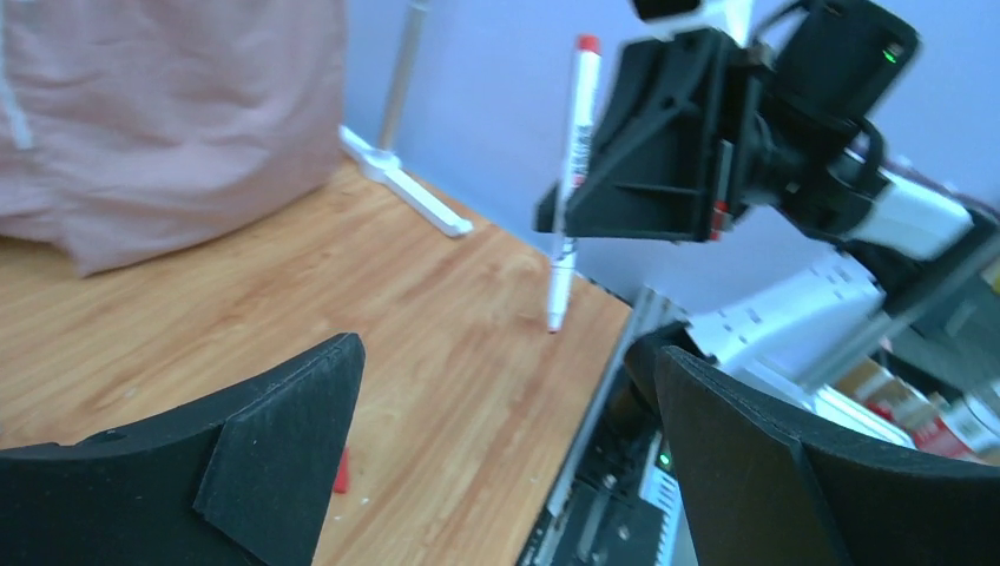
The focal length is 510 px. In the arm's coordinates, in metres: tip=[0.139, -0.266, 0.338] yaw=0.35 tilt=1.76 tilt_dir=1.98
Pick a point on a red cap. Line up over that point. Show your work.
Red cap: pixel (589, 40)
Going straight down, the gripper lands: below the image
Offset right in the image ≈ 0.013 m
Offset up in the image ≈ 0.131 m
Image right, in the arm's axes = (cos(yaw), sin(yaw)) = (cos(0.35), sin(0.35)) = (0.939, 0.343)
Image up, in the arm's axes = (-sin(yaw), cos(yaw)) = (-0.343, 0.939)
Move = offset right × image right + offset up × image up = 0.013 × (0.939, 0.343) + 0.131 × (-0.343, 0.939) = (-0.033, 0.127) m
Target = tip + move = (0.139, -0.266) + (-0.033, 0.127) = (0.106, -0.139) m
Distance to move = √((-0.033)² + 0.127²) = 0.131 m
Already lined up (within 0.02 m)? 0.131 ≥ 0.02, so no
